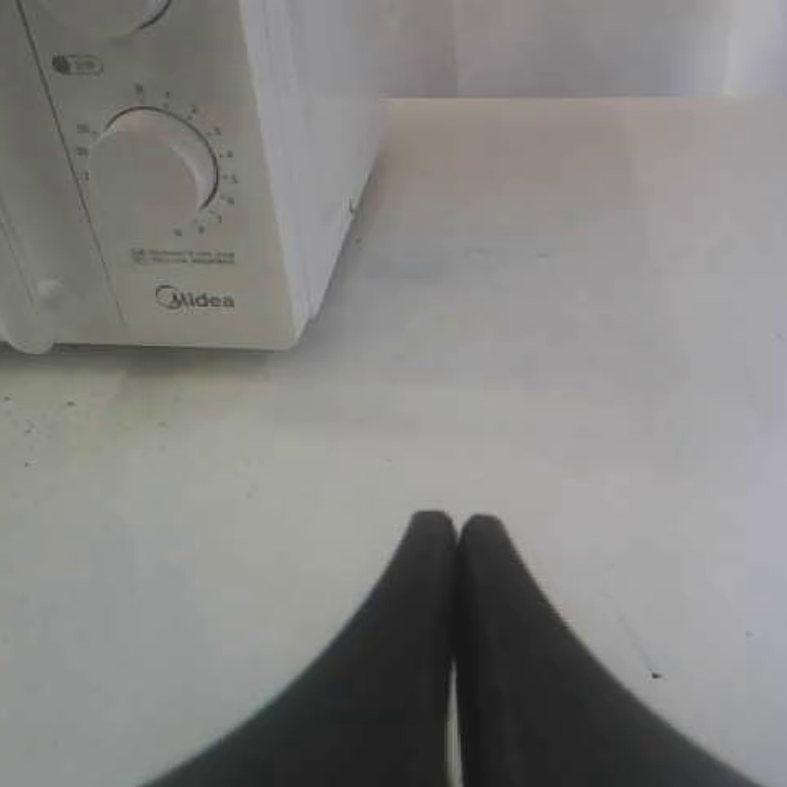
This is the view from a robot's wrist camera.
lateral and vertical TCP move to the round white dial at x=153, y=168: Left 116 mm, up 31 mm
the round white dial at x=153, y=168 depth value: 320 mm
